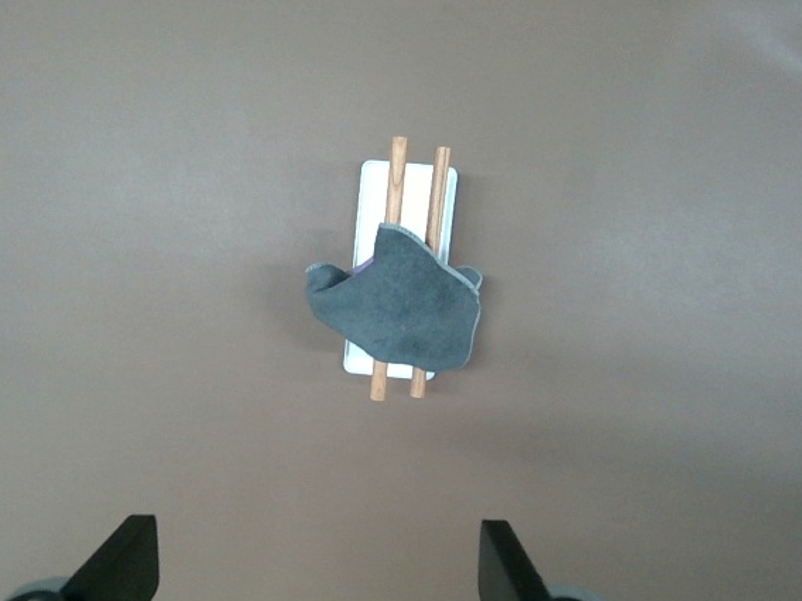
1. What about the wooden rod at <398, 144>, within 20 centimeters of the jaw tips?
No.
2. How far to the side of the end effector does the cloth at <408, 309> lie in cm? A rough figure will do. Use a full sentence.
Measured left/right from the fingertips, the cloth sits 6 centimeters to the right.
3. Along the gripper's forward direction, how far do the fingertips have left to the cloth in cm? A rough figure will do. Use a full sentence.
The approach-axis offset between the TCP and the cloth is 34 centimeters.
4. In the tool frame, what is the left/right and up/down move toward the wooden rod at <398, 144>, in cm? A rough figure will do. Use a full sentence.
Move the gripper 5 centimeters to the right and 21 centimeters up.
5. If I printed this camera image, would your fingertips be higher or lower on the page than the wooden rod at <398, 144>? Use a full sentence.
The fingertips are lower in the camera image.
